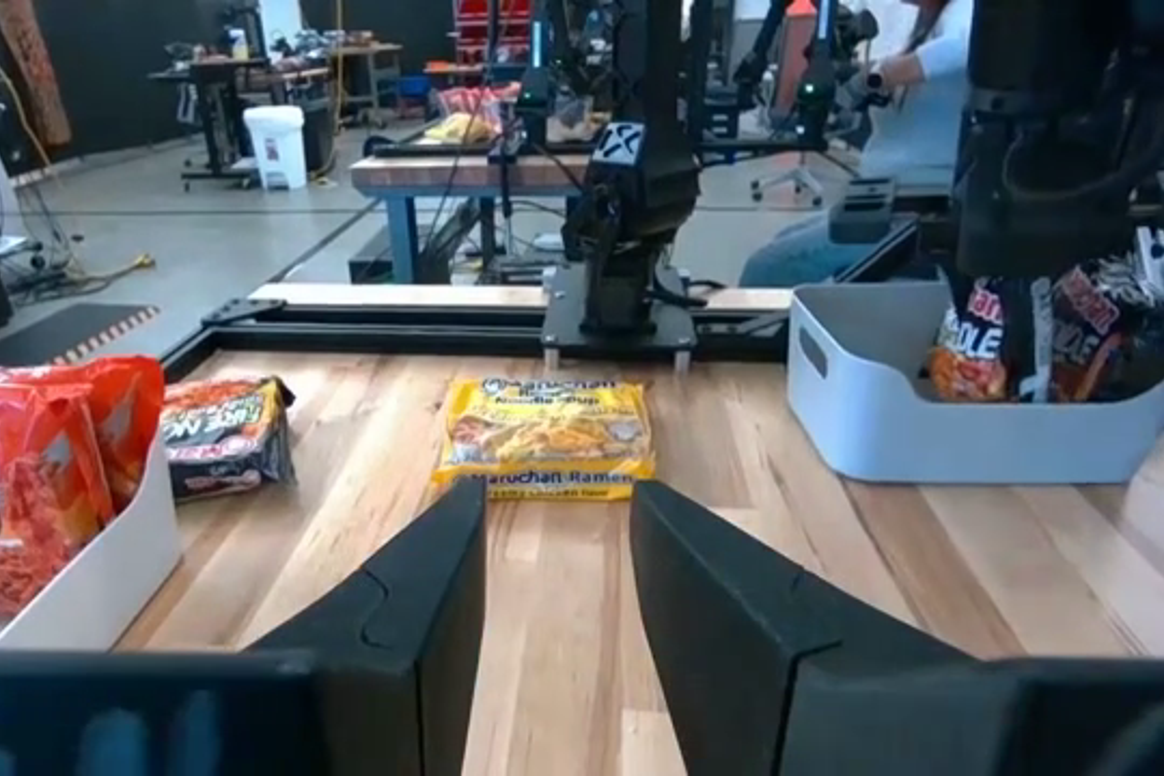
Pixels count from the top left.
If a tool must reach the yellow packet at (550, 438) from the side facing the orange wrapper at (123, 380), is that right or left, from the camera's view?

left

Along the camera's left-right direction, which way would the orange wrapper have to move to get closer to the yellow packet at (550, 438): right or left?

right

